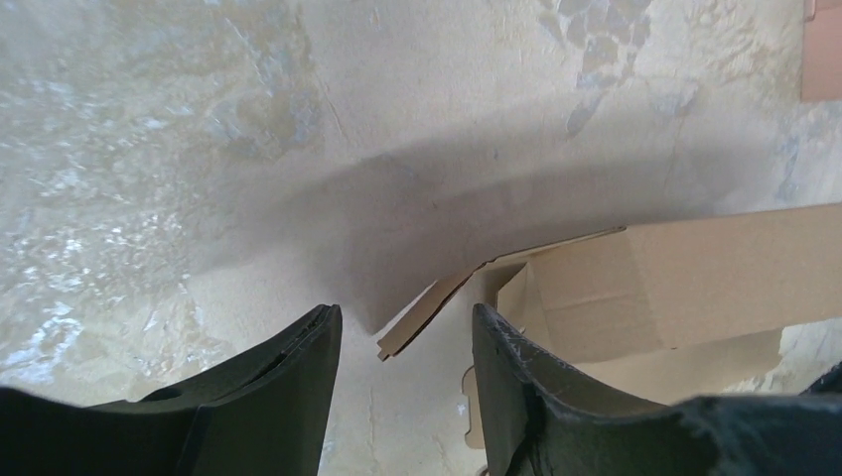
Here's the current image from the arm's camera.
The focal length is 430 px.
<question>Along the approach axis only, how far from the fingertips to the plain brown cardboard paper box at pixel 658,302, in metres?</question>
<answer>0.008 metres</answer>
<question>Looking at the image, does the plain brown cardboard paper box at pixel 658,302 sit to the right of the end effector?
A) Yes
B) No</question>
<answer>A</answer>
